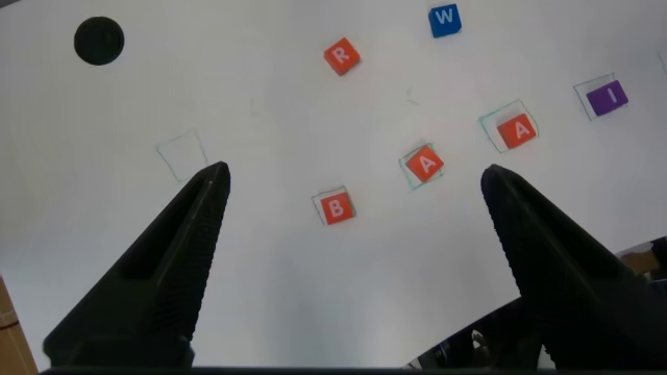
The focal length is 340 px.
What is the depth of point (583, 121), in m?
0.399
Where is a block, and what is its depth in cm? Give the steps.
Pixel: (341, 55)
Endpoints: (330, 65), (353, 48)
Span in pixels = √((353 - 330)² + (65 - 48)²) = 29 px
True span ≈ 3.3 cm
Depth = focal length · true span / span in pixels = 340 · 3.3 / 29 = 38.7 cm
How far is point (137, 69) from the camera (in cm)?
39.6
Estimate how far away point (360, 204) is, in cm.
39.1
